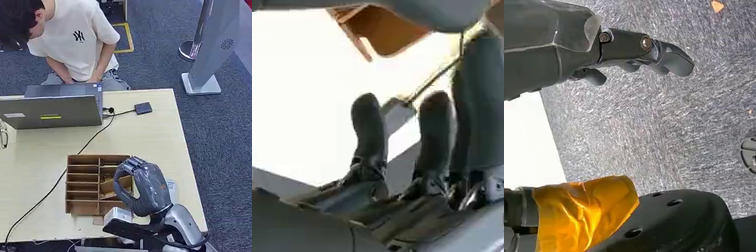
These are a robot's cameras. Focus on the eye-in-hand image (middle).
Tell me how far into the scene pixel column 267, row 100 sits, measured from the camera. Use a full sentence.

The distance between the lens and pixel column 267, row 100 is 18.8 inches.

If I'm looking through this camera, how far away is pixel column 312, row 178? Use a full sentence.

The picture puts pixel column 312, row 178 at a depth of 25.6 inches.

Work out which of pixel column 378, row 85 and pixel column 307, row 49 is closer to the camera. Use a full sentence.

Comparing pixel column 378, row 85 and pixel column 307, row 49, the smaller distance from the camera belongs to pixel column 307, row 49.

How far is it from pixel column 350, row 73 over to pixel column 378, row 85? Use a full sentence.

The straight-line distance between pixel column 350, row 73 and pixel column 378, row 85 is 2.0 inches.

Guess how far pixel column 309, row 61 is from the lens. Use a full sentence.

Judging by eye, pixel column 309, row 61 is 18.0 inches from the camera.

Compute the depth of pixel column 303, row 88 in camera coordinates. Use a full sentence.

The distance between the lens and pixel column 303, row 88 is 19.1 inches.

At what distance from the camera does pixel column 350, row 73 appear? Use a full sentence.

Seen from the camera, pixel column 350, row 73 lies at a depth of 19.6 inches.

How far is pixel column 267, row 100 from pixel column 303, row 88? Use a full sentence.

A string stretched from pixel column 267, row 100 to pixel column 303, row 88 would measure 1.4 inches.

